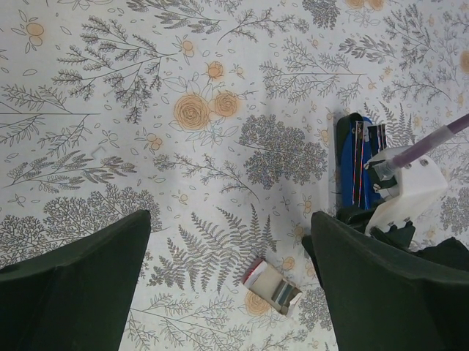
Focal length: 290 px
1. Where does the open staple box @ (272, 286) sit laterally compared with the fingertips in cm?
right: 4.9
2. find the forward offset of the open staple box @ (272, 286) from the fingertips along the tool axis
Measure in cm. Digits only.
4.3
